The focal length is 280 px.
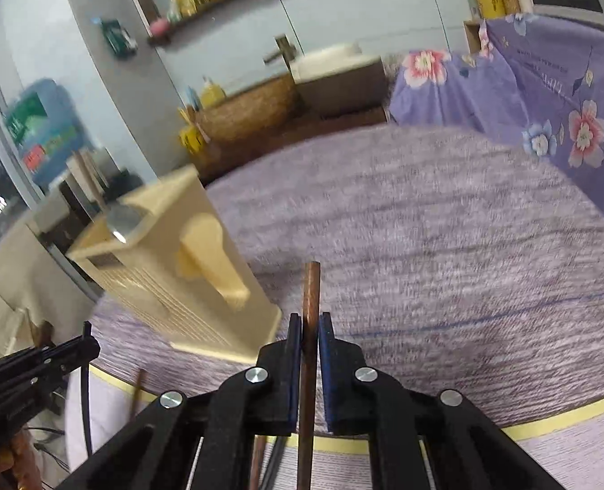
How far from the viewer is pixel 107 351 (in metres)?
0.310

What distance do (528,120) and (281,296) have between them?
2.757 ft

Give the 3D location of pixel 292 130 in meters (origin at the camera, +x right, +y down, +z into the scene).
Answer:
(-0.027, -0.313, 0.709)

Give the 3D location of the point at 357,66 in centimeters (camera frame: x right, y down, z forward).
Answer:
(12.8, -42.2, 54.3)

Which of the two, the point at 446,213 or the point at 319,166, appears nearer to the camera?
the point at 446,213

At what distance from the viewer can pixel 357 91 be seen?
1.956 feet

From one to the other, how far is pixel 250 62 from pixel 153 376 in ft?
3.767

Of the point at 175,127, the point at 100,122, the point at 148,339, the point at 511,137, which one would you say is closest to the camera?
the point at 148,339

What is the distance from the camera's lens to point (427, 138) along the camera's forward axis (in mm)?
394

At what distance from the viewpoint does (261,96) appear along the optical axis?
27.18 inches

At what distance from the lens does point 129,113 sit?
0.779m

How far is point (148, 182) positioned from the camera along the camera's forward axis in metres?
0.921

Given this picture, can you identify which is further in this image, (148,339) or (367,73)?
(367,73)

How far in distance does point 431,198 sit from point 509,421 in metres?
0.246

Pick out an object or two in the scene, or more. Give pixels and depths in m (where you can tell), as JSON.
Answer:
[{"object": "brown chopstick", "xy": [308, 366]}, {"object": "holder", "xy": [173, 276], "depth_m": 0.149}, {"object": "spoon bowl", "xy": [122, 222], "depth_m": 0.190}]

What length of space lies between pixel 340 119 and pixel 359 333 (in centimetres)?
60.0

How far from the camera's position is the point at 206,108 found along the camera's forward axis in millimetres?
1015

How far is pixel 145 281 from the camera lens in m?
0.156
